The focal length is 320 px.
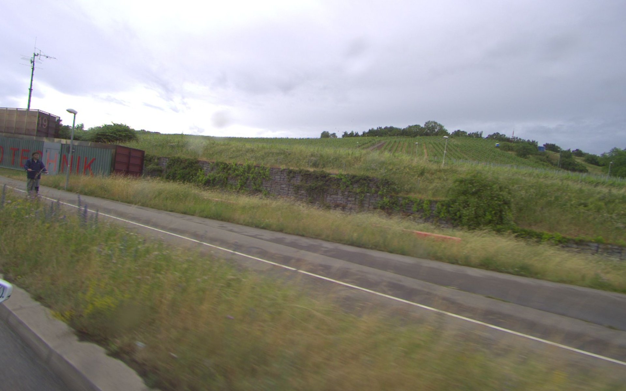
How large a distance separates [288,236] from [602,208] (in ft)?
58.2

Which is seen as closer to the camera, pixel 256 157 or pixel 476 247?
pixel 476 247

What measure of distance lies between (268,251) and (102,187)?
1261cm

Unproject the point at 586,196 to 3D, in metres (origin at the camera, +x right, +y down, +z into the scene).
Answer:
(16.24, -0.45, 19.19)

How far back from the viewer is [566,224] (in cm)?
1665

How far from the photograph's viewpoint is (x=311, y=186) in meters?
22.0

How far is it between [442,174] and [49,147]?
31020mm

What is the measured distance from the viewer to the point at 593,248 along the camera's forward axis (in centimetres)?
1446

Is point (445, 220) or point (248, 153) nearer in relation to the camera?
point (445, 220)

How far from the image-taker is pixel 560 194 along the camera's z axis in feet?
63.1

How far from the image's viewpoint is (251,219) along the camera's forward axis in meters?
13.3

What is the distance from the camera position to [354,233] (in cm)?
1314

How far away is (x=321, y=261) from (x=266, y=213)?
269 inches

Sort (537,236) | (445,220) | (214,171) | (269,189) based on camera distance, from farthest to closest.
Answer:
(214,171) > (269,189) > (445,220) > (537,236)

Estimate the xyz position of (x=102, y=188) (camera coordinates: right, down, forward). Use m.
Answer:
(-10.89, -0.77, 16.52)

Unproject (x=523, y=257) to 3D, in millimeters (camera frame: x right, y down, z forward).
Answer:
(7980, 1969, 12287)

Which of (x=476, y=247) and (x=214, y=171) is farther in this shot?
(x=214, y=171)

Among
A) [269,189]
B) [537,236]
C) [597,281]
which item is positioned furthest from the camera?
[269,189]

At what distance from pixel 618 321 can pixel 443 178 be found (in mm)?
16280

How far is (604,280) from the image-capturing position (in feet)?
32.9

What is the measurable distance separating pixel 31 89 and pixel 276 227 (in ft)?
115

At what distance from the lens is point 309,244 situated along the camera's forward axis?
10.8 m

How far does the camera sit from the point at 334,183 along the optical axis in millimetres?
21745
